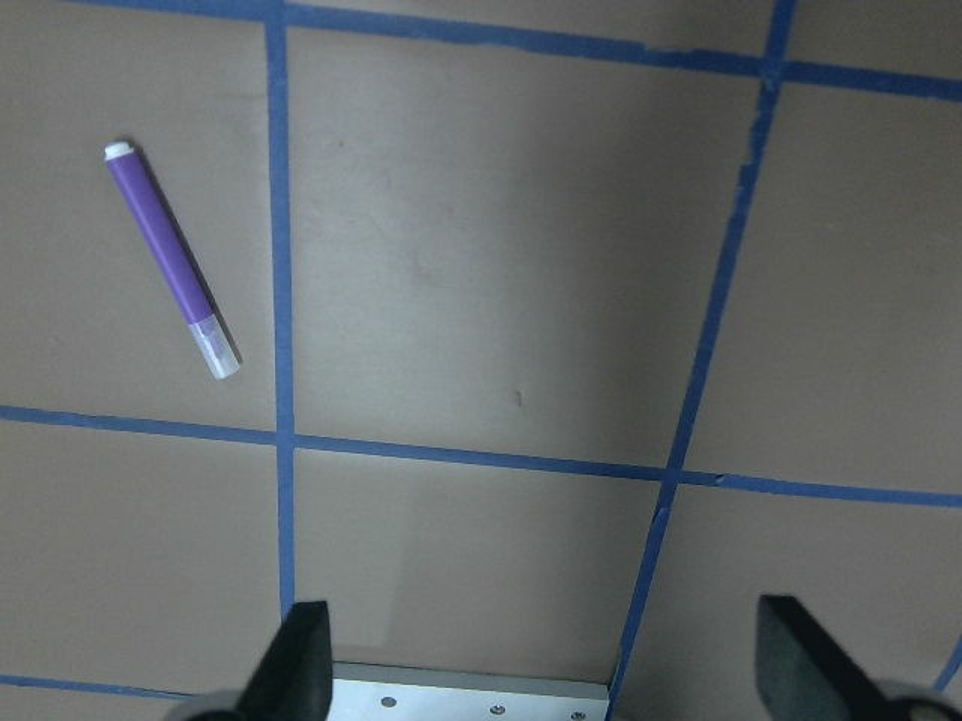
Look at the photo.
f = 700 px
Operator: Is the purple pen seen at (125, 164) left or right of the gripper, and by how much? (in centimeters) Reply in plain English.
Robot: The side offset from the fingertips to the purple pen seen at (125, 164) works out to 19.4 cm left.
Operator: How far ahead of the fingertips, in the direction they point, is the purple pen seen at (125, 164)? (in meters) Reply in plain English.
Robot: Projected onto the approach axis, the distance from the fingertips to the purple pen seen at (125, 164) comes to 0.203 m.
